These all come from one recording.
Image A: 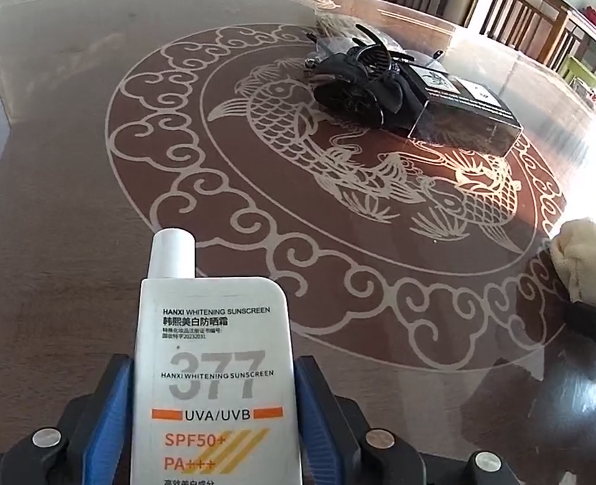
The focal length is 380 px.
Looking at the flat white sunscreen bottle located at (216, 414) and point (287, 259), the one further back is point (287, 259).
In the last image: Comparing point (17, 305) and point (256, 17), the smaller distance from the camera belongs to point (17, 305).
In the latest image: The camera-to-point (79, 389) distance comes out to 10.7 cm.
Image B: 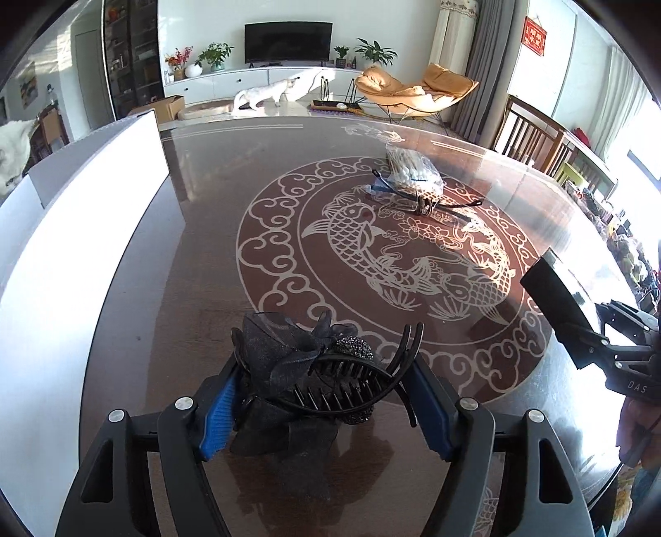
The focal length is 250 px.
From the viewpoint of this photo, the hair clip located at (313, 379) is 10.4 cm away.
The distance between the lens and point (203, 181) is 27.2 cm.
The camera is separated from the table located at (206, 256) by 20.3 cm.
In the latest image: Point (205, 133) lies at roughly 37.3 cm from the camera.
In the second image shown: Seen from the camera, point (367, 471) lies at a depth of 12.1 cm.
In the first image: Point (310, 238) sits 17.3 cm from the camera.
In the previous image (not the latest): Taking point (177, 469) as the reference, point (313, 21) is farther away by 27.1 cm.
